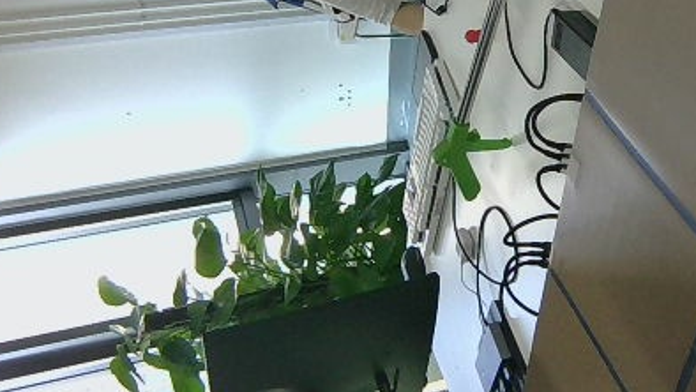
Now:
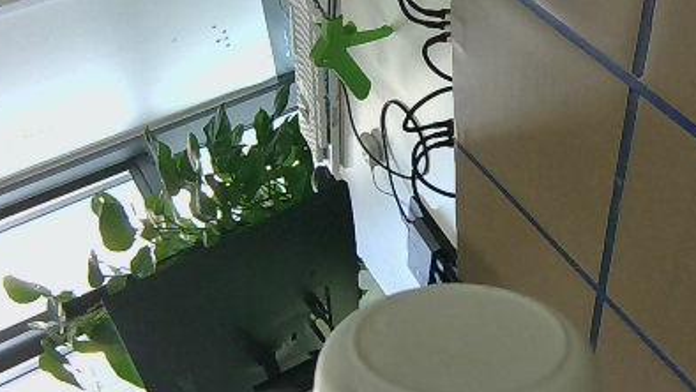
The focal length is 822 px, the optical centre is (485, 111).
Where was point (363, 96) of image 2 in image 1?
[470, 197]
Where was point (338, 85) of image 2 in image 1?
[448, 179]
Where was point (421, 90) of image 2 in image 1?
[527, 209]
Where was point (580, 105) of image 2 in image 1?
[673, 269]
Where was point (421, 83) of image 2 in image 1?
[528, 202]
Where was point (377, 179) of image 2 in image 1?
[464, 274]
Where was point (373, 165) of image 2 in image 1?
[464, 260]
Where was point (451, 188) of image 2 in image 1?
[535, 306]
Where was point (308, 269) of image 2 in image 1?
[385, 348]
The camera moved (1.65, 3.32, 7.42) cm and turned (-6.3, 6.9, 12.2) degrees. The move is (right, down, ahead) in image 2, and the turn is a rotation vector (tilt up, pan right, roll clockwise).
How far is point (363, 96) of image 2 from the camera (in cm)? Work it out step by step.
In image 1: (470, 197)
Lens distortion: small
With the camera's turn undone = (470, 197) rotated by (6.3, -6.9, -12.2) degrees = (380, 119)
Disparity in y = 119 - 96 = 23 px
Pixels from centre = 119 - 111 = 8 px
Depth = (focal length * move down - pixels from centre * move ahead) / disparity = (822 * 3.32 - 8 * 7.42) / 23 = (2729.04 - 59.36) / 23 = 2669.68 / 23 = 116.1 cm
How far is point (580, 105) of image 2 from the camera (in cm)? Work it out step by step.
In image 1: (673, 269)
Lens distortion: small
With the camera's turn undone = (673, 269) rotated by (6.3, -6.9, -12.2) degrees = (589, 144)
Disparity in y = 144 - 105 = 39 px
Pixels from centre = 144 - 111 = 33 px
Depth = (focal length * move down - pixels from centre * move ahead) / disparity = (822 * 3.32 - 33 * 7.42) / 39 = (2729.04 - 244.86) / 39 = 2484.18 / 39 = 63.7 cm
